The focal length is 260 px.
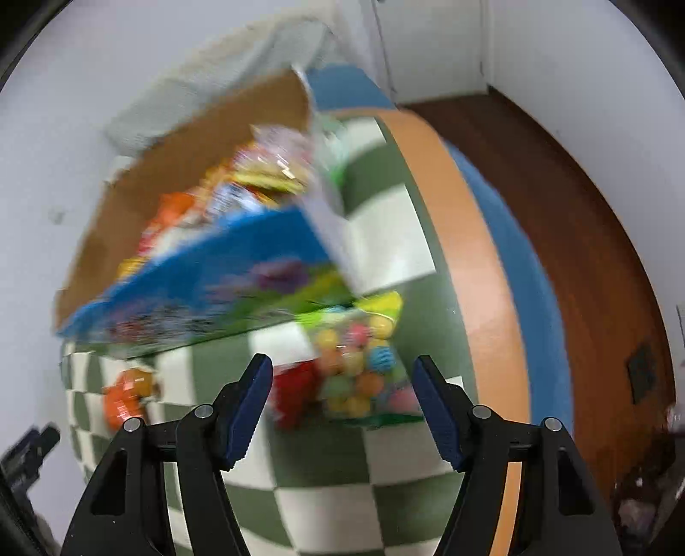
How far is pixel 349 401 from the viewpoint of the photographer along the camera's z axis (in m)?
0.161

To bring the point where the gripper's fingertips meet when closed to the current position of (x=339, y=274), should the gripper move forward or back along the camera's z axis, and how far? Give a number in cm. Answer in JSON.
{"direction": "forward", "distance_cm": 2.8}

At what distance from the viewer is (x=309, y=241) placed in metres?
0.126

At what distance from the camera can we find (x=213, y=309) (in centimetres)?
17.5

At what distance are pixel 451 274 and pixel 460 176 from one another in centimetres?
8.5

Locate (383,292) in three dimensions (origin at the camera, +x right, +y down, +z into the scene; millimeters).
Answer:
(32, 2, 189)

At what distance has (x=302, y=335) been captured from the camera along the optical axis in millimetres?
203

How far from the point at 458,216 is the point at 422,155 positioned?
0.235 ft

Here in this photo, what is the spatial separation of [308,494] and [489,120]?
2.005 metres

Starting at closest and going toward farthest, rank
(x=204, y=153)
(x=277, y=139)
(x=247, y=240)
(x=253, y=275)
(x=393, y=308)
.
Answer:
(x=247, y=240) → (x=253, y=275) → (x=393, y=308) → (x=277, y=139) → (x=204, y=153)

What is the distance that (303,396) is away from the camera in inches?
6.95

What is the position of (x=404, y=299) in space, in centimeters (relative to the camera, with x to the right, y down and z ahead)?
(4.7, 0.6, 18.6)

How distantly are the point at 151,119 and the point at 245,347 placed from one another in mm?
1681

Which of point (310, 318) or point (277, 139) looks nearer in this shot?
point (310, 318)

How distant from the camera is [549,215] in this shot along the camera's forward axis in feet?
3.212

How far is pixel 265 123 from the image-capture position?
271 millimetres

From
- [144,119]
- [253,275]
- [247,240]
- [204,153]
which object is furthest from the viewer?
[144,119]

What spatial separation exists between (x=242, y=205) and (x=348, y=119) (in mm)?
176

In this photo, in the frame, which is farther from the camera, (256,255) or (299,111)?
(299,111)

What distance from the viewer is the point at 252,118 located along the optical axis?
0.261 metres

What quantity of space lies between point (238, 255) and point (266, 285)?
0.120 ft

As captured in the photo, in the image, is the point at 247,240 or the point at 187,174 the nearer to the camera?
the point at 247,240

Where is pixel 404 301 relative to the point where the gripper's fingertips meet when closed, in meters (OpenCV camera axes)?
(0.045, -0.028, 0.056)

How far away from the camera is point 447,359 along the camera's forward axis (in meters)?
0.168

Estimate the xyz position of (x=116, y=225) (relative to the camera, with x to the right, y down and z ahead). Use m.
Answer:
(-0.331, -0.096, 0.279)

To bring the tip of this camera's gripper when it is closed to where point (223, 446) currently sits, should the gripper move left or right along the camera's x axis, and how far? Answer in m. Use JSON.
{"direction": "left", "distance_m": 0.034}

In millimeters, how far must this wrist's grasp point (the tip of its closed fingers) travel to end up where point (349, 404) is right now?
49
